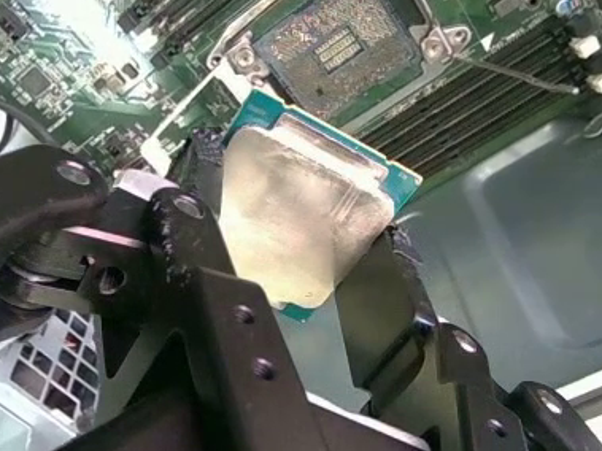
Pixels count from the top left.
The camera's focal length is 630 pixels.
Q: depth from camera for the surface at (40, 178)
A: 95mm
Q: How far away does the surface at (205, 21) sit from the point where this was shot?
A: 276mm
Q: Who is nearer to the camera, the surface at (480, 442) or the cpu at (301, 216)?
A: the surface at (480, 442)
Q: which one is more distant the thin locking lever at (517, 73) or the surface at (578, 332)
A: the thin locking lever at (517, 73)
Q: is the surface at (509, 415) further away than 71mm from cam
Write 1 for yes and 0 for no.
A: 1
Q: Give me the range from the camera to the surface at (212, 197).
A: 125mm
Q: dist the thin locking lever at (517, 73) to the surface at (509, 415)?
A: 227mm
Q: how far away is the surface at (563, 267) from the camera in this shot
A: 252mm
